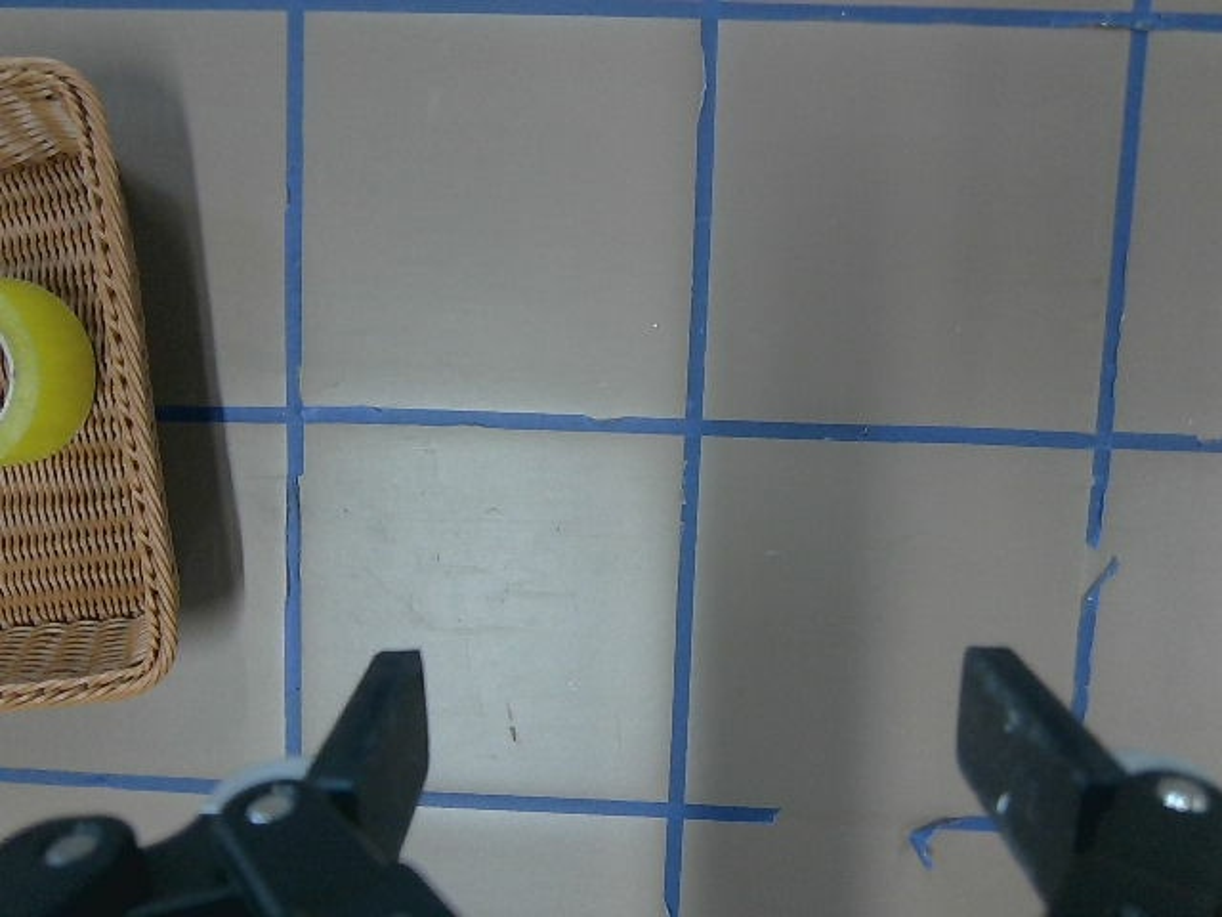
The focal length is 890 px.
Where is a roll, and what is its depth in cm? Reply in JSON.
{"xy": [44, 342], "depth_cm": 47.5}
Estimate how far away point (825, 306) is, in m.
0.511
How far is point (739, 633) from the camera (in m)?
0.534
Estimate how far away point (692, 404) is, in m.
0.520
